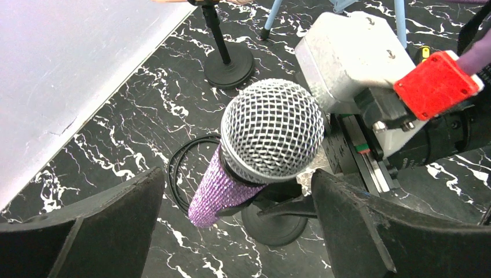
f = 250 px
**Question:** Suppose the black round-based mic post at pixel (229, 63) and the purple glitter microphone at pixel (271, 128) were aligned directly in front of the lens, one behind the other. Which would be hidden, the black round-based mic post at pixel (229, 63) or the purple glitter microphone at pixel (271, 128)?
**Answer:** the black round-based mic post

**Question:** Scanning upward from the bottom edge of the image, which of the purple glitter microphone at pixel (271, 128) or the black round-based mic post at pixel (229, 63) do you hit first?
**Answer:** the purple glitter microphone

